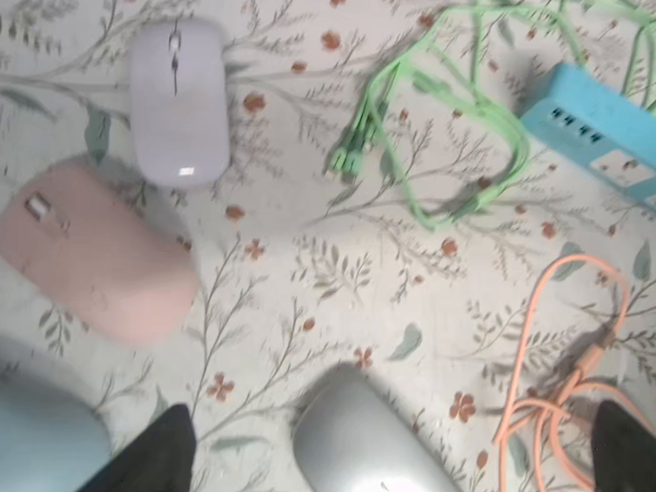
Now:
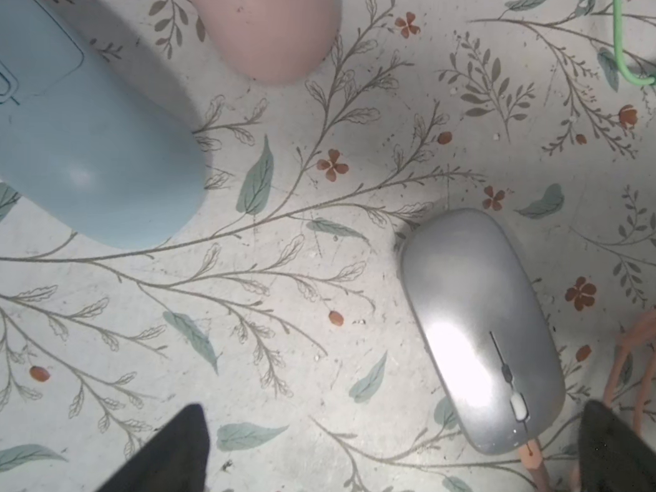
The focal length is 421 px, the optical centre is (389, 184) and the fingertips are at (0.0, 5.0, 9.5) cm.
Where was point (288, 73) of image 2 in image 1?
[164, 328]
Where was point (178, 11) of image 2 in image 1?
[63, 314]
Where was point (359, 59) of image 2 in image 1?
[222, 291]
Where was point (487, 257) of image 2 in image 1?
[365, 417]
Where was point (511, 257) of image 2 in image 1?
[385, 410]
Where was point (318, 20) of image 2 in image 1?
[175, 284]
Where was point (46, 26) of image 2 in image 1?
out of view
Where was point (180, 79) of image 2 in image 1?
[73, 369]
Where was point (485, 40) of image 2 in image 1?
[320, 235]
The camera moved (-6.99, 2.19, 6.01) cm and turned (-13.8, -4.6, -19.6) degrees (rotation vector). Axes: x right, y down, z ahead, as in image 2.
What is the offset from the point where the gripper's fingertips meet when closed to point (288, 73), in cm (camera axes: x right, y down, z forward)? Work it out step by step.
Same point in image 1: (164, 328)
Lens distortion: small
Without the rotation = (164, 328) rotated by (13.8, 4.6, 19.6) degrees = (195, 149)
Shift in x = 195 - 288 = -93 px
Pixels from centre = 195 - 389 = -194 px
Depth = (focal length * move right - pixels from centre * move ahead) / shift = (421 * (-6.99) - (-194) * 6.01) / (-93) = (-2942.79 - (-1165.94)) / (-93) = -1776.85 / (-93) = 19.1 cm
Right of the camera ≈ -4.6 cm
Down from the camera ≈ -4.7 cm
Offset = (right, down, depth) - fingertips = (-4.6, -4.7, 19.1) - (0.0, 5.0, 9.5) = (-4.6, -9.7, 9.6) cm
Is that point where the fingertips would close? no
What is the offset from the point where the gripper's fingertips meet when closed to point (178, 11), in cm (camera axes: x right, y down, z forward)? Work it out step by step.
Same point in image 1: (63, 314)
Lens distortion: small, but non-square pixels can throw off triangulation
Depth by eye ≈ 19.4 cm
Right of the camera ≈ -9.8 cm
Down from the camera ≈ -7.5 cm
Offset = (right, down, depth) - fingertips = (-9.8, -7.5, 19.4) - (0.0, 5.0, 9.5) = (-9.8, -12.5, 9.9) cm
Is that point where the fingertips would close? no
